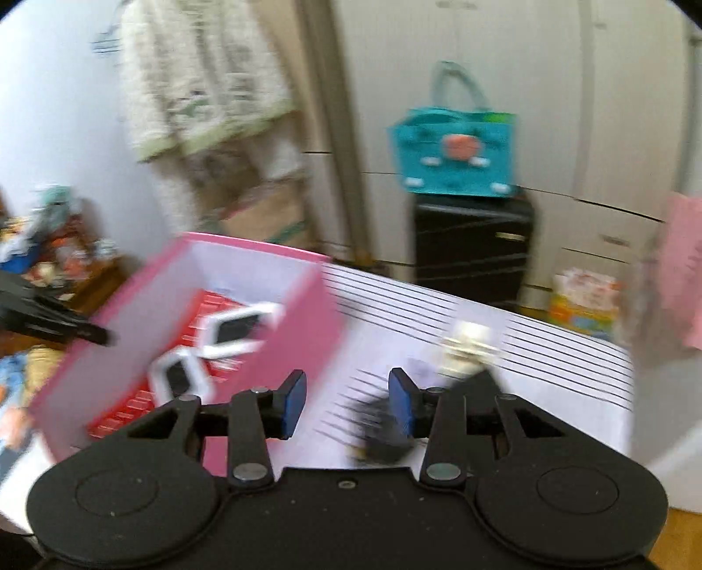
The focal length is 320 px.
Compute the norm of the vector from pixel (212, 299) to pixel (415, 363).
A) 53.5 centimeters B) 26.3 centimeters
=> B) 26.3 centimeters
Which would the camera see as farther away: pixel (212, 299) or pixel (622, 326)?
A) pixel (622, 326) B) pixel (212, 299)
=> A) pixel (622, 326)
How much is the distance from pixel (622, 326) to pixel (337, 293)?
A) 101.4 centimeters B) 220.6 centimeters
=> A) 101.4 centimeters
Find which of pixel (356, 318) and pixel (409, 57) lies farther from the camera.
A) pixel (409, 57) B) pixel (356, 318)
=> A) pixel (409, 57)
